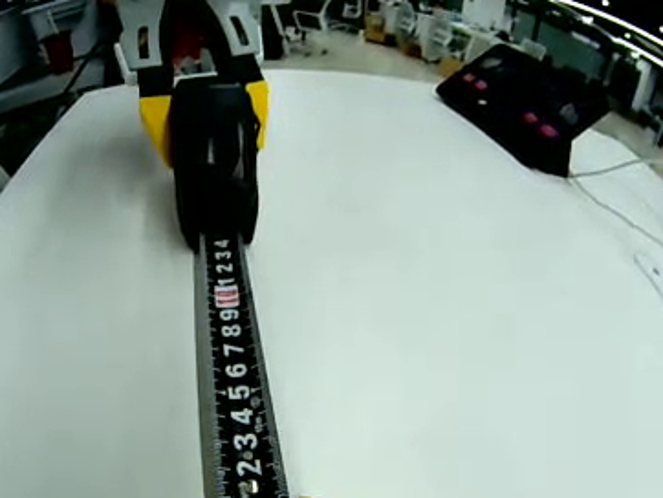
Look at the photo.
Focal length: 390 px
**Question:** How far is the case at <213, 156> from me, looking through this camera? (Unit: m)
**Answer:** 0.192 metres

**Question:** Please identify which of the blade at <239, 376> and the surface at <90, 244> is nearest the camera.
**Answer:** The blade at <239, 376>

**Question:** Which object has the greater depth, the surface at <383, 121> or the surface at <160, 30>?
**Answer:** The surface at <383, 121>

**Question:** Give me the depth of the surface at <121, 277>. (Unit: m)
**Answer:** 0.181 metres

**Question:** Is the surface at <66, 141> further back in the scene than the surface at <466, 335>? Return a boolean.
**Answer:** True

**Question:** What's the z-distance of the surface at <13, 303> from the camera? (Unit: m)
**Answer:** 0.155 metres

**Question:** Please give distance of the case at <213, 156> from the blade at <239, 376>. (Unit: m)
**Answer:** 0.115 metres

